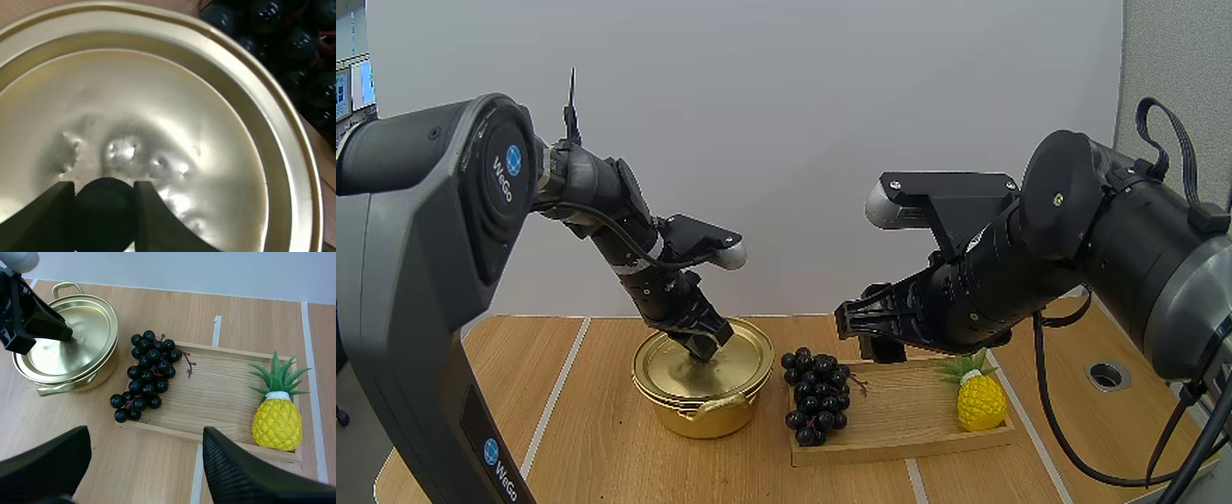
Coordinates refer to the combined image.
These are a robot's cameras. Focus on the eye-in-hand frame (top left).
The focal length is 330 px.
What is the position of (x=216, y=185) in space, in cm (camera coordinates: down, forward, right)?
(2.5, 14.1, 2.0)

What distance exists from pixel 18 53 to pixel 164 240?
9.8 centimetres

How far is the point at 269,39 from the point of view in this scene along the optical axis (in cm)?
17.5

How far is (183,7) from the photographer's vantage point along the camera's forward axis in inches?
8.71

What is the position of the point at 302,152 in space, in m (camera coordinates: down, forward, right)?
(0.011, 0.140, 0.055)

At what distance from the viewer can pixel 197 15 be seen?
196 millimetres

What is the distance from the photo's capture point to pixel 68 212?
0.381 feet

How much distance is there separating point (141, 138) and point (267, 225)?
65mm

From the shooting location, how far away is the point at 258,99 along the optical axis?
139 mm

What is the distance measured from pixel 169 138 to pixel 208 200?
0.031 meters

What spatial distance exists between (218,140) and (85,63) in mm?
65

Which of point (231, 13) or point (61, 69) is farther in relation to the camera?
point (231, 13)

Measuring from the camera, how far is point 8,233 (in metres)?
0.079

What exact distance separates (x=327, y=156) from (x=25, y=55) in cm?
17.2

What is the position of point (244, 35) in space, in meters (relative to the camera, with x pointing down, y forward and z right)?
(-0.048, 0.176, 0.040)

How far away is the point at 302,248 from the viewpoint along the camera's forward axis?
13.8 cm

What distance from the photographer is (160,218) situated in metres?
0.093

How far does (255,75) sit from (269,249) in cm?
7.3

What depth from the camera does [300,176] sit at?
14.0 cm

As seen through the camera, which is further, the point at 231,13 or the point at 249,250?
the point at 231,13
